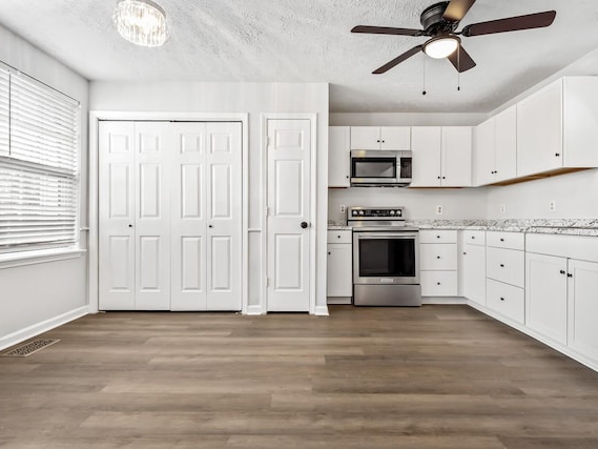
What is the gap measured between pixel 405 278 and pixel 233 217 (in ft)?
6.83

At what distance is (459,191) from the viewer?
4321 millimetres

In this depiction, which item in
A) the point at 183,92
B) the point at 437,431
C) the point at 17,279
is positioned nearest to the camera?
the point at 437,431

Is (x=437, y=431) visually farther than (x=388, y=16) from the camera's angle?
No

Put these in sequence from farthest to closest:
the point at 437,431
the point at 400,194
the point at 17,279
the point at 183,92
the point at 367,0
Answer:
the point at 400,194 > the point at 183,92 > the point at 17,279 > the point at 367,0 > the point at 437,431

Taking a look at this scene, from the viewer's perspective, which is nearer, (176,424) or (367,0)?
(176,424)

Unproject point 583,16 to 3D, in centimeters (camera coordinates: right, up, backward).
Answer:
(202, 148, -225)

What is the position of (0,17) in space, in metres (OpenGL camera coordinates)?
(-2.18, 1.51, -2.43)

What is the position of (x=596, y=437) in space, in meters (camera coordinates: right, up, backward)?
(1.35, -0.97, -1.43)

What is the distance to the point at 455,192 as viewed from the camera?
432 cm

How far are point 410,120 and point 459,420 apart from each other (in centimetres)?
372

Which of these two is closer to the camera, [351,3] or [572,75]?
[351,3]

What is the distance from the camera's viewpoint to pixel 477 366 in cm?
215

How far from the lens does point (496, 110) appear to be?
13.6 ft

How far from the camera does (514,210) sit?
375cm

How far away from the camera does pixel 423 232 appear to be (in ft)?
12.6

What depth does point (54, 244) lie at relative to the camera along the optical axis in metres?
3.07

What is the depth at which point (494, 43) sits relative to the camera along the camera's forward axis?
2609 mm

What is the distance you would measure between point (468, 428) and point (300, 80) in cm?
319

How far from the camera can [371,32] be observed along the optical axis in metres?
2.00

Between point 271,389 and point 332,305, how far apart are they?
203cm

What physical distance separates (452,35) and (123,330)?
3452mm

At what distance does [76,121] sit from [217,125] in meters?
1.39
